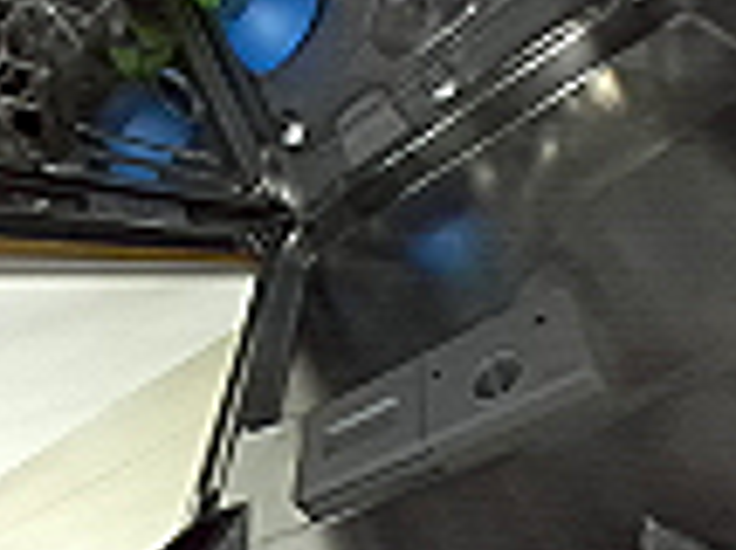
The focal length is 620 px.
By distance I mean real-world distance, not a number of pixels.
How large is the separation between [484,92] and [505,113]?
0.113ft

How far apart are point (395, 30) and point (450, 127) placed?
0.123m

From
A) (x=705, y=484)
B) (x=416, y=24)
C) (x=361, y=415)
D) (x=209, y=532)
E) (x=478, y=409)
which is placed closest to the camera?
(x=209, y=532)

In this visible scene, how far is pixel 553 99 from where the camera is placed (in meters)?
0.583

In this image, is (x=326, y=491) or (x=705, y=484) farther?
(x=326, y=491)

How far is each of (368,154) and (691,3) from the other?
1.213 ft

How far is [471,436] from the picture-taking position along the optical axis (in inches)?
12.84

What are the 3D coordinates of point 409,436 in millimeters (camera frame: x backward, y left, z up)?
(-353, -23, -91)

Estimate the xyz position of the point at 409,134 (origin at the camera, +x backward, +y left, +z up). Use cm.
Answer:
(-71.7, -4.7, 16.4)

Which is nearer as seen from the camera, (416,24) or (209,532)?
(209,532)

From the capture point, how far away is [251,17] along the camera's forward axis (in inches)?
26.29

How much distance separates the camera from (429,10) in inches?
26.16

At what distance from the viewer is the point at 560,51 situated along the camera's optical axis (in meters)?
0.575

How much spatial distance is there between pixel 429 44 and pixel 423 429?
0.425 meters

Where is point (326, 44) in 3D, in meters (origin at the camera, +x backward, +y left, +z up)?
(-0.691, 0.046, 0.259)

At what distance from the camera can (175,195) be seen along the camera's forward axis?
0.691 metres

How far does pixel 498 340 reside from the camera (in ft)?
1.190

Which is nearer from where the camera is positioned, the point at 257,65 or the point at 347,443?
the point at 347,443

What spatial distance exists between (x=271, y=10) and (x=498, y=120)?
27.5 centimetres

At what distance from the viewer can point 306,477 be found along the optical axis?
390mm

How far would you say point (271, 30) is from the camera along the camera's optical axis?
0.673m

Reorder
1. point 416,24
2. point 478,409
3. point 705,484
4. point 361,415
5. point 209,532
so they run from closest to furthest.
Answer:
point 209,532 → point 705,484 → point 478,409 → point 361,415 → point 416,24
